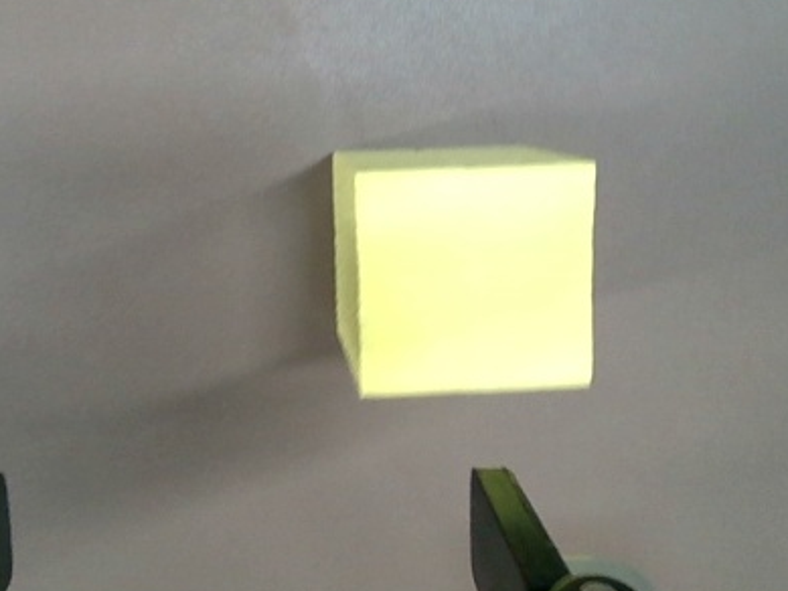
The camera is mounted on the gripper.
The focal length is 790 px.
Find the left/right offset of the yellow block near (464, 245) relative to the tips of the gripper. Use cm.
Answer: 5.6 to the right
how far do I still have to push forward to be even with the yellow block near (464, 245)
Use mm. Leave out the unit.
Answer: 44
